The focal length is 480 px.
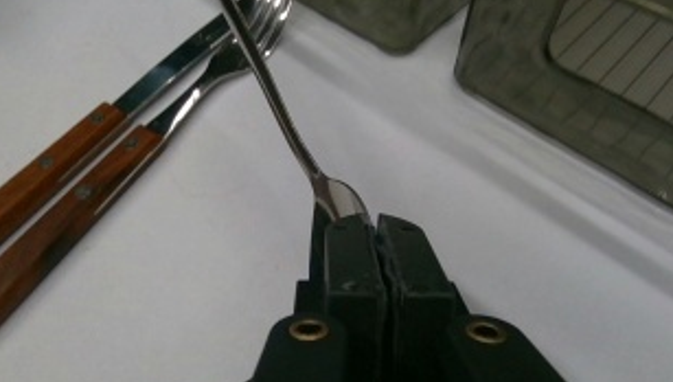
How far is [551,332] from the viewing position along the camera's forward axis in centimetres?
14.8

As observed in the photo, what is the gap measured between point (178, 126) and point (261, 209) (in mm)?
58

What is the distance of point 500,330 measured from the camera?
0.07m

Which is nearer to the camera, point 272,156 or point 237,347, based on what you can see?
point 237,347

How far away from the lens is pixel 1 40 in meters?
0.24

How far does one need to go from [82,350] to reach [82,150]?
80 millimetres

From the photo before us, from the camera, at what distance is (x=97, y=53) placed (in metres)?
0.23

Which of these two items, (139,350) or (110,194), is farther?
(110,194)

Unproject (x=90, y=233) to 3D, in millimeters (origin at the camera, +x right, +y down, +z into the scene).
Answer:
(-93, 16, 176)

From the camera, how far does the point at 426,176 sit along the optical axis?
0.18 metres

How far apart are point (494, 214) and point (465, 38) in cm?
7.0

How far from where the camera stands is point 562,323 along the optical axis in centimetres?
14.9

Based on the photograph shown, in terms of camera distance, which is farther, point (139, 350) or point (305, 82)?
point (305, 82)

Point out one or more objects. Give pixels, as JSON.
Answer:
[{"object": "spoon", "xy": [281, 119]}]

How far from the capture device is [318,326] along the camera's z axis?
0.07 m

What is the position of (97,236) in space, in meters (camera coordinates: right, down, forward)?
(-0.090, 0.017, 0.176)

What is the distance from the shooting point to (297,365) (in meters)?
0.06

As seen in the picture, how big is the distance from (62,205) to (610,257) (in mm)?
194
